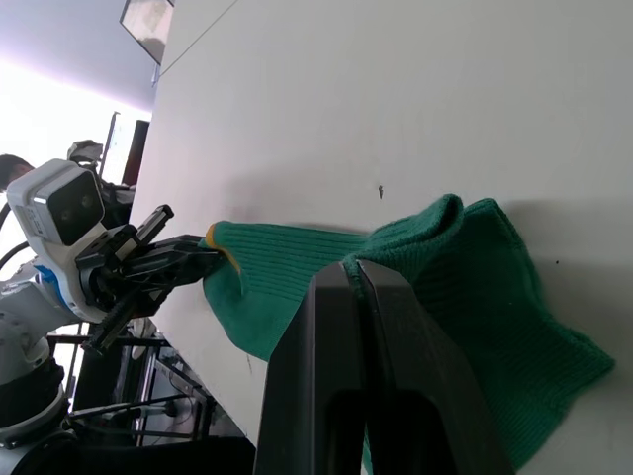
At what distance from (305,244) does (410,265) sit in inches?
3.41

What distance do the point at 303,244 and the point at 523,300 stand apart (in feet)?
0.339

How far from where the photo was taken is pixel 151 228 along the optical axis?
30.7cm

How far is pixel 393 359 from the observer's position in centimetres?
6.0

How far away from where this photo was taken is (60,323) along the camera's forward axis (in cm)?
32.2

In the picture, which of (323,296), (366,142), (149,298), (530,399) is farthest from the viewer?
(149,298)

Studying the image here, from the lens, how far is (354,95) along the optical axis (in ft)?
0.728

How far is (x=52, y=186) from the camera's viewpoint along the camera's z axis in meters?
0.243

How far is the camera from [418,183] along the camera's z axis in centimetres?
17.1

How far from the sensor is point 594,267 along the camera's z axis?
0.368ft

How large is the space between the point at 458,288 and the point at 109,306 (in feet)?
0.854

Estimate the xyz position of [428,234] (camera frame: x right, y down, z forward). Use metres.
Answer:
(0.033, -0.001, 0.113)

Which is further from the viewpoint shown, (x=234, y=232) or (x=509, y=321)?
(x=234, y=232)

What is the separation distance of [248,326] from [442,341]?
17.4 centimetres

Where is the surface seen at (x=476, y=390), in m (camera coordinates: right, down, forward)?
(0.025, 0.024, 0.060)

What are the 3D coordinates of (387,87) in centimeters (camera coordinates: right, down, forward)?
(3.7, -7.7, 19.9)

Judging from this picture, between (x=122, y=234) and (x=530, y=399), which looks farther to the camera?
(x=122, y=234)

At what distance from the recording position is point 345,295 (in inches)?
2.82

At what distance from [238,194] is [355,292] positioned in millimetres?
272

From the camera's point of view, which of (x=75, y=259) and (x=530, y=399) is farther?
(x=75, y=259)

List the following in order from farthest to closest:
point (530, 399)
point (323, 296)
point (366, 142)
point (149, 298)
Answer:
point (149, 298) > point (366, 142) > point (530, 399) > point (323, 296)

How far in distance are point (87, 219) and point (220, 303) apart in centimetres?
11.6

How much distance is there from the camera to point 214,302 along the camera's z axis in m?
0.261
